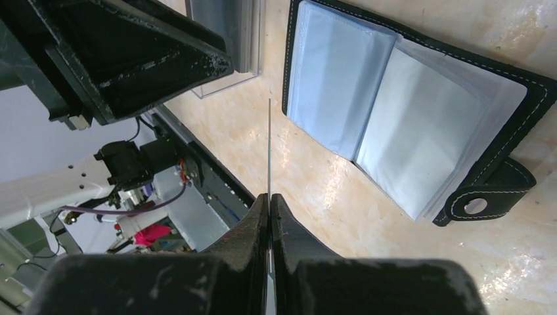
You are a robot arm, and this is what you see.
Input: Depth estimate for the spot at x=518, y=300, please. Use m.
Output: About 0.168m.
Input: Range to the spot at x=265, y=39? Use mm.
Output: About 242mm.
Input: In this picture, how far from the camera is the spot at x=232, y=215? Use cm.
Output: About 49.5cm.
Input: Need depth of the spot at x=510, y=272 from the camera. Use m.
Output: About 0.165m.
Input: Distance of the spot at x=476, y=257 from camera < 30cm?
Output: Yes.
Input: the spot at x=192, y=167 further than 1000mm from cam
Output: No.
